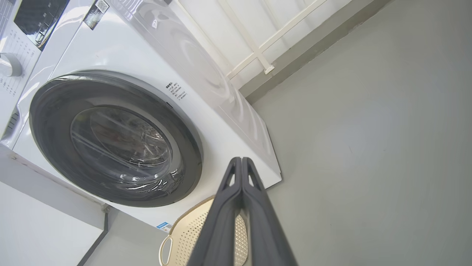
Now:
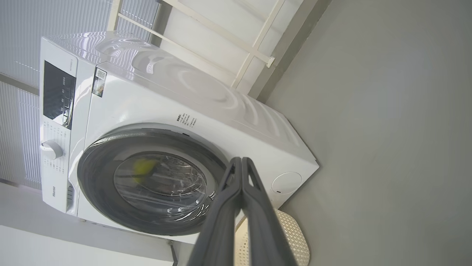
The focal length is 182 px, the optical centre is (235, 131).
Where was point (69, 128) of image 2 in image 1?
[41, 48]
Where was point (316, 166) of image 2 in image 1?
[279, 178]
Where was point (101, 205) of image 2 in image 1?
[46, 147]
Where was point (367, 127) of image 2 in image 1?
[334, 159]
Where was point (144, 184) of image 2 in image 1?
[103, 140]
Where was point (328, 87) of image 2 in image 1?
[313, 112]
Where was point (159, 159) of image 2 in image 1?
[131, 119]
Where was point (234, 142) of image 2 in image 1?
[214, 130]
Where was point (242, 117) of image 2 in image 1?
[229, 109]
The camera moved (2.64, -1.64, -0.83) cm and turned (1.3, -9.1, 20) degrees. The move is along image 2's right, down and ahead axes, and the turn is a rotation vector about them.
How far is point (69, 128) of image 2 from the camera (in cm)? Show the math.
Same point in image 1: (41, 48)
Lens distortion: too large to triangulate
Depth ≈ 44.3 cm
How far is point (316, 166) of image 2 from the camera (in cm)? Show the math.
Same point in image 1: (279, 178)
Lens distortion: small
With the camera's turn undone = (279, 178) rotated by (-1.3, 9.1, -20) degrees = (326, 161)
Parallax in x = 326 − 316 = 10 px
Pixels from centre = 326 − 235 = 91 px
Depth = (focal length × move right − pixels from centre × move ahead) / parallax = (182 × 2.64 − 91 × (-0.83)) / 10 = (480.48 − (-75.53)) / 10 = 556.01 / 10 = 55.6 cm
